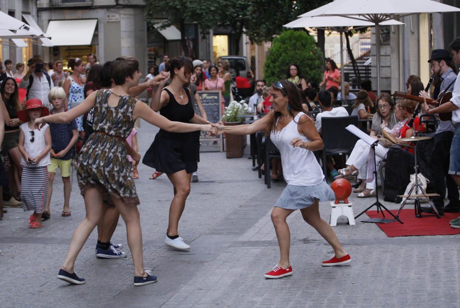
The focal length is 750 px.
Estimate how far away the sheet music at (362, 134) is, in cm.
790.6
